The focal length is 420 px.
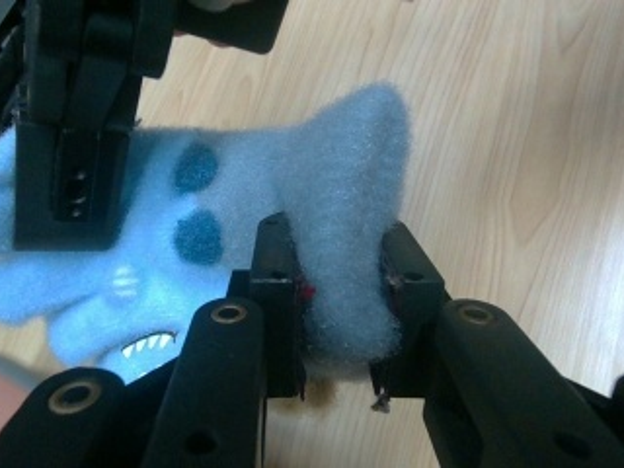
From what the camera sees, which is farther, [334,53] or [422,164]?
[334,53]

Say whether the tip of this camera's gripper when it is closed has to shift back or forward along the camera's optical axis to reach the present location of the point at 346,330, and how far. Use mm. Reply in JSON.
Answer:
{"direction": "back", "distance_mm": 34}

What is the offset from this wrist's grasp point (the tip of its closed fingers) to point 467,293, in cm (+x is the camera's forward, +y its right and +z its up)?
(11.7, 7.9, -2.4)

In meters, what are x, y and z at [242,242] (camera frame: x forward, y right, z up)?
(0.108, -0.018, -0.002)

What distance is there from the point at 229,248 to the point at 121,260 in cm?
3.9

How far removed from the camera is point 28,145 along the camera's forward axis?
9.0cm

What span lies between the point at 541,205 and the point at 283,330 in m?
0.207

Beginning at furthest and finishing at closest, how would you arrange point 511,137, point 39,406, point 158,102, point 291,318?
point 158,102
point 511,137
point 291,318
point 39,406

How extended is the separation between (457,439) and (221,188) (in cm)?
7.6

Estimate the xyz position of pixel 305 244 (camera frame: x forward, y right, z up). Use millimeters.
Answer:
(90, -2, -2)

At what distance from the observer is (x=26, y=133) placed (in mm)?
89

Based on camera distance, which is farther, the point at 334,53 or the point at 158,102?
the point at 158,102

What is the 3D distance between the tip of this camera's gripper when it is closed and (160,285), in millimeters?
50

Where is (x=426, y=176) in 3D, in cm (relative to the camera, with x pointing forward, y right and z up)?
(26.4, 6.9, 3.5)

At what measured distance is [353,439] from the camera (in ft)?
0.728

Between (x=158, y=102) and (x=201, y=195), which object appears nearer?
(x=201, y=195)

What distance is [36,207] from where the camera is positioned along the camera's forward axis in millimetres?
99

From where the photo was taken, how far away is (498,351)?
0.212 feet

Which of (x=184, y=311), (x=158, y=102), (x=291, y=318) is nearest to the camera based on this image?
(x=291, y=318)

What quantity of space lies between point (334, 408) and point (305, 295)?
16.8cm

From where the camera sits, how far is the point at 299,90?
1.063ft

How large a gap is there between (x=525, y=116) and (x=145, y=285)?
0.237 m

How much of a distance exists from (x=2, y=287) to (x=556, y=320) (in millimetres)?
233

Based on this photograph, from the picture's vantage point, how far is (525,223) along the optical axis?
235 millimetres

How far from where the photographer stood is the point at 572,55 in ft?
0.858

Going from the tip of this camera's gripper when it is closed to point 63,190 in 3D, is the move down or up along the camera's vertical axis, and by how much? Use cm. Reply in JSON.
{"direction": "up", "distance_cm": 1.8}

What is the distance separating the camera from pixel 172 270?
121 mm
